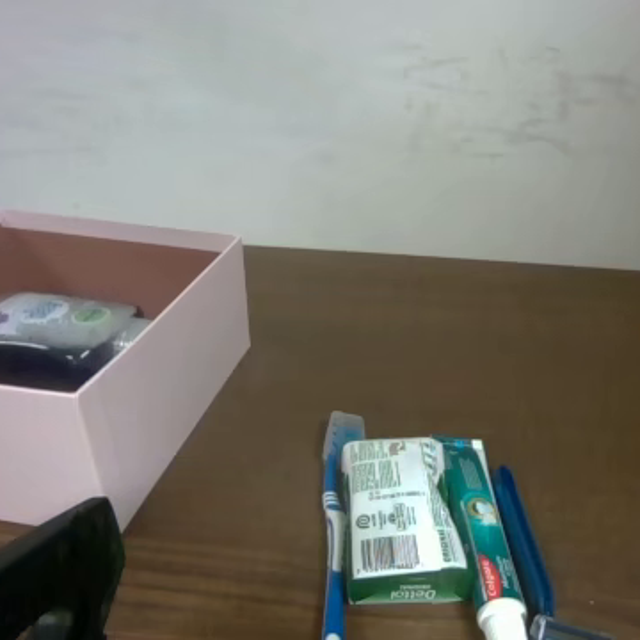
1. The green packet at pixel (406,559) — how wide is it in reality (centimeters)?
4.9 centimeters
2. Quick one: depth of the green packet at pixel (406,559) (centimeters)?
25.3 centimeters
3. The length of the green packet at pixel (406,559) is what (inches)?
3.3 inches
